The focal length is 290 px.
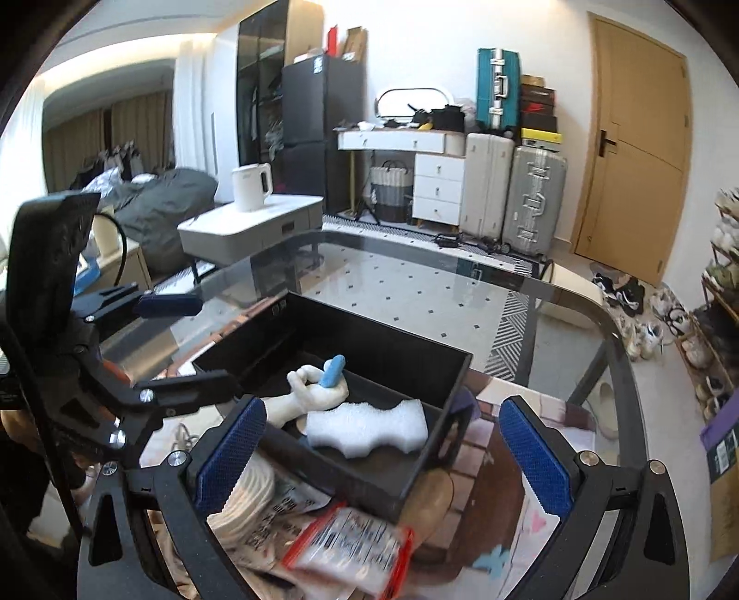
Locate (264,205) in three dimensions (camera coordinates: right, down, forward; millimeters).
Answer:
(-604, -585, 1271)

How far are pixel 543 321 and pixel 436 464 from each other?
299mm

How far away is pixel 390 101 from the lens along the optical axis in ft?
5.92

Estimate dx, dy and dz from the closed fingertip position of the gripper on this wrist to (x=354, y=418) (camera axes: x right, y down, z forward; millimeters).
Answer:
(-23, 38, 74)

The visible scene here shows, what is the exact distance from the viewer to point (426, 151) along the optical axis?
161.7 cm

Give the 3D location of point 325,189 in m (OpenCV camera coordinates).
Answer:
(-0.464, -1.051, 2.082)

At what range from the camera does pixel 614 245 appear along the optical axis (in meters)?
1.63

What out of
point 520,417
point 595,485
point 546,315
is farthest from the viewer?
point 546,315

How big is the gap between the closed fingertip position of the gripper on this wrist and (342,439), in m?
0.09

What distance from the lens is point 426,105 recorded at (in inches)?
66.92

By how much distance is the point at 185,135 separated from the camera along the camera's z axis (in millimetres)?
2176

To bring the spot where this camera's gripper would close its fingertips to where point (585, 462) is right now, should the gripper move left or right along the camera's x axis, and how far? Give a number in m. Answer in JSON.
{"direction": "right", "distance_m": 0.058}

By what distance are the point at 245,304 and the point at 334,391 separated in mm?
230

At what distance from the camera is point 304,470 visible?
0.15m

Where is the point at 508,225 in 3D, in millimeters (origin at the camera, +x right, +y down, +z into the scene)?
(799, -603, 1624)

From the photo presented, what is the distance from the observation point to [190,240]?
1077 mm

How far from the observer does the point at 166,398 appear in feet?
0.32

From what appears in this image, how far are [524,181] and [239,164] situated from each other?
8.993 ft

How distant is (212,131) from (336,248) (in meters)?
3.27

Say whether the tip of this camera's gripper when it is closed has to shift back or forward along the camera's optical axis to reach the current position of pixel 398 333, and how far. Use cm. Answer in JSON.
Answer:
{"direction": "forward", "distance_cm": 8.7}

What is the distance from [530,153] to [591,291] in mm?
933

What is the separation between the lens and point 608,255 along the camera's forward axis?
1698 millimetres

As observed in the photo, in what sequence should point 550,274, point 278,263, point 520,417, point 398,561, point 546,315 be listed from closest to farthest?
point 520,417, point 398,561, point 546,315, point 278,263, point 550,274

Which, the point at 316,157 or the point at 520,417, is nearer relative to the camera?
the point at 520,417

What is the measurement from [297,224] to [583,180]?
199.9 centimetres

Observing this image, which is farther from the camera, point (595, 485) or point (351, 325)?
point (351, 325)

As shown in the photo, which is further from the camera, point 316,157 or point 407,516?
point 316,157
